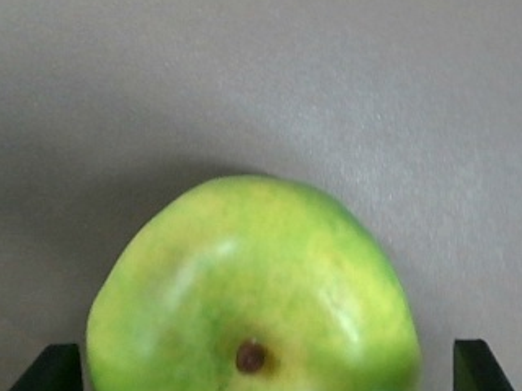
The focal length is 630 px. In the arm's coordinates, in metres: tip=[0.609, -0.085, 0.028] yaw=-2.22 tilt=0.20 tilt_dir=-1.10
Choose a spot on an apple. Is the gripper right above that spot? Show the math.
Apple: pixel (253, 342)
Going straight down, the gripper lands at: (268, 354)
Offset right in the image ≈ -0.004 m
Offset up in the image ≈ 0.015 m
Image right, in the arm's axes = (cos(yaw), sin(yaw)) = (cos(-2.22), sin(-2.22)) = (-0.605, -0.797)
Image up, in the arm's axes = (-sin(yaw), cos(yaw)) = (0.797, -0.605)
Move = offset right × image right + offset up × image up = -0.004 × (-0.605, -0.797) + 0.015 × (0.797, -0.605) = (0.014, -0.006) m
Target = tip + move = (0.609, -0.085) + (0.014, -0.006) = (0.623, -0.091) m
Length of the move = √(0.014² + (-0.006)²) = 0.015 m
Lined up (within 0.02 m)? 0.015 < 0.02, so yes
